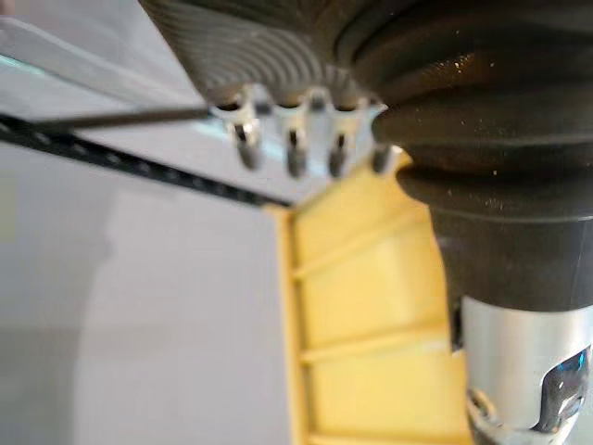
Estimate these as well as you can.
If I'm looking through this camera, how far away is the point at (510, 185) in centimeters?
From the lens, the point at (510, 185) is about 6.3 centimeters away.

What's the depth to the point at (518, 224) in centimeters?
The distance from the camera to the point at (518, 224) is 8.0 centimeters.

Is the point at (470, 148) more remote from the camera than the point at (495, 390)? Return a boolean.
False

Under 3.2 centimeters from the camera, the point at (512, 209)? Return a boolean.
False

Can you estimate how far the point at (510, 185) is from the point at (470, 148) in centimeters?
Measured point to point, the point at (470, 148) and the point at (510, 185) are 1.2 centimeters apart.

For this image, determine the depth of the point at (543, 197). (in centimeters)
The point at (543, 197) lies at roughly 6.0 centimeters from the camera.

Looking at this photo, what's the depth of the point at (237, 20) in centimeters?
The z-distance from the camera to the point at (237, 20) is 7.0 centimeters.

